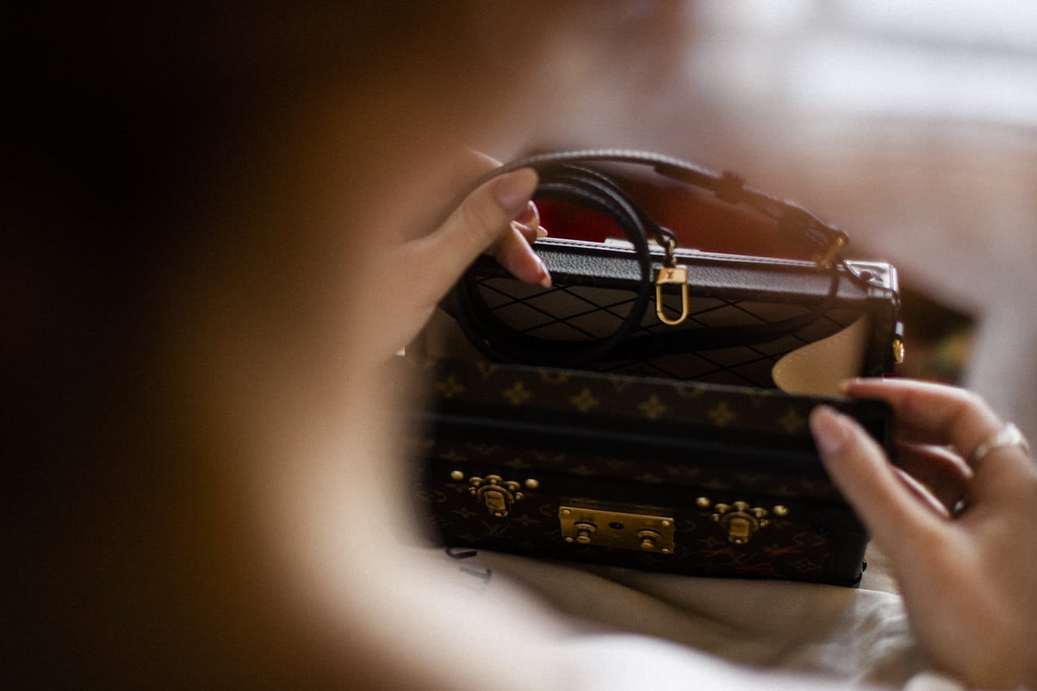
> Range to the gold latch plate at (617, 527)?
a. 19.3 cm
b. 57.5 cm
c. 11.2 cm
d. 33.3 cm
d. 33.3 cm
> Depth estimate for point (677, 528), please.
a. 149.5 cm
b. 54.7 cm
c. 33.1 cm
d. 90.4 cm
c. 33.1 cm
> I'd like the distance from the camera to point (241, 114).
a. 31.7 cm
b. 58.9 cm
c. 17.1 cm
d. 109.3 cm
c. 17.1 cm
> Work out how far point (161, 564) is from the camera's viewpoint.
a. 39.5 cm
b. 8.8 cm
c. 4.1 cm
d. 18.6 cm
d. 18.6 cm
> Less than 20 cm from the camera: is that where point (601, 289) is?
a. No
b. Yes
a. No
